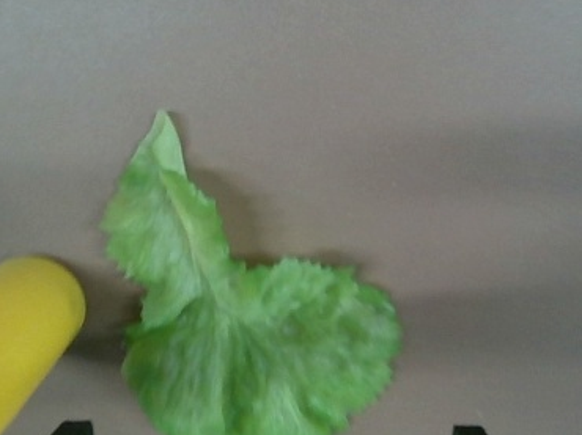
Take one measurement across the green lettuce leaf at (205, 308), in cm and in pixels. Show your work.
True span ≈ 14.8 cm
Edge pixels: (100, 222), (347, 425)
Span in the image = sqrt((347 - 100)^2 + (425 - 222)^2) = 320 px
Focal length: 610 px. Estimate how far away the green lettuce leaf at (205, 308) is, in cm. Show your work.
Depth = focal length * true span / span in the image = 610 * 14.8 / 320 = 28.2 cm
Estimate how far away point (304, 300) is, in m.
0.26
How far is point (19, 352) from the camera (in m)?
0.21
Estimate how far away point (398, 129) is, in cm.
26.0
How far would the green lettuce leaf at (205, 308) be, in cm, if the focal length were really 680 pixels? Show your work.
Depth = focal length * true span / span in the image = 680 * 14.8 / 320 = 31.4 cm
